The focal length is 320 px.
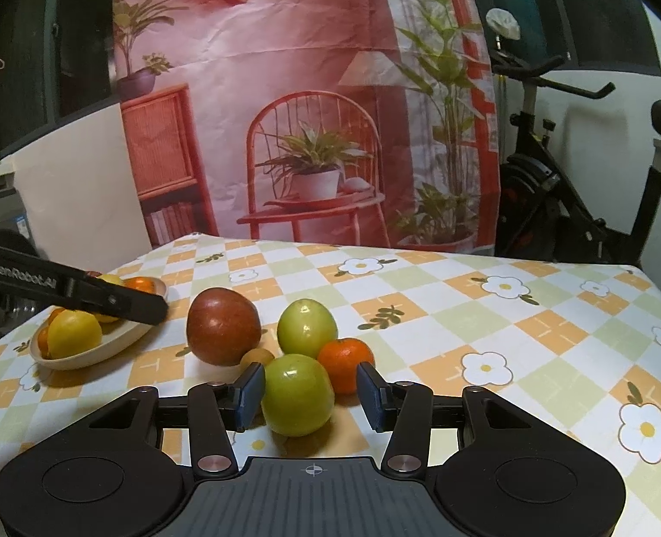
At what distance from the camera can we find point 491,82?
94.2 centimetres

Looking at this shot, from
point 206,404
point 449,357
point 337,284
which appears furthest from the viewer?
point 337,284

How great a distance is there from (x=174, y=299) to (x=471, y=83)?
114.6 cm

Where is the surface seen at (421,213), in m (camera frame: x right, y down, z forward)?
(0.308, -0.190, 1.060)

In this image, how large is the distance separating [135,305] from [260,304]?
178 mm

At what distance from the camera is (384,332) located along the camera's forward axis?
0.264 m

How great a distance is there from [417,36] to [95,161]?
4.032 ft

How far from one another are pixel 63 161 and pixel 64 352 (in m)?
1.151

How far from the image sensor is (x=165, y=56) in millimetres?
668

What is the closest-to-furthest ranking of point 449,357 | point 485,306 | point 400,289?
point 449,357
point 485,306
point 400,289

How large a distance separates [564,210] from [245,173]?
1093 mm

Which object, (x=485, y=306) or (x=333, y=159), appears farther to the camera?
(x=333, y=159)

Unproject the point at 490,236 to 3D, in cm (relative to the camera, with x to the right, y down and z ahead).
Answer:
(64.0, -13.8, 117.4)

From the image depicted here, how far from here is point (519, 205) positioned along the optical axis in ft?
3.592

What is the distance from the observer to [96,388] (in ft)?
0.707

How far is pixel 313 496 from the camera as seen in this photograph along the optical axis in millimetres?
43

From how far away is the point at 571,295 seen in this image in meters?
0.276

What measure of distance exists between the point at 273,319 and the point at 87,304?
190 millimetres

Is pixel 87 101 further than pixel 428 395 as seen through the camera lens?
Yes

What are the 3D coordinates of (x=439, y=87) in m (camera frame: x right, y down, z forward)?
(0.370, -0.611, 0.919)

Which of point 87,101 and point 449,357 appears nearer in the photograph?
point 449,357

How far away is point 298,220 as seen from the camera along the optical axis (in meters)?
0.955

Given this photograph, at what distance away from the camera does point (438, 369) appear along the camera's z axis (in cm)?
21.3
